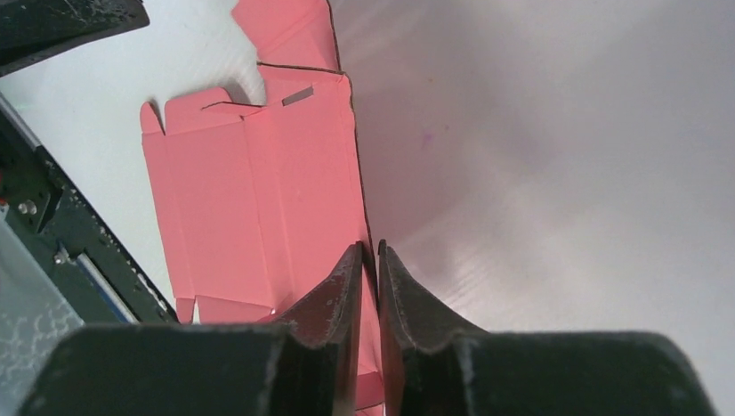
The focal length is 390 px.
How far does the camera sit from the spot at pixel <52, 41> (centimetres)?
Close to 16 centimetres.
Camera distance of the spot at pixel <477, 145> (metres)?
Its depth is about 0.18 metres.
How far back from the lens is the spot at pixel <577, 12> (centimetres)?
It's about 15 centimetres away.
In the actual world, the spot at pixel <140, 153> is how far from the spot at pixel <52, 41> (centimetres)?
I'd say 13 centimetres.
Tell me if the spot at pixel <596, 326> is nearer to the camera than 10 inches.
Yes
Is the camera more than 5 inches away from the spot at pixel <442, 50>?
Yes
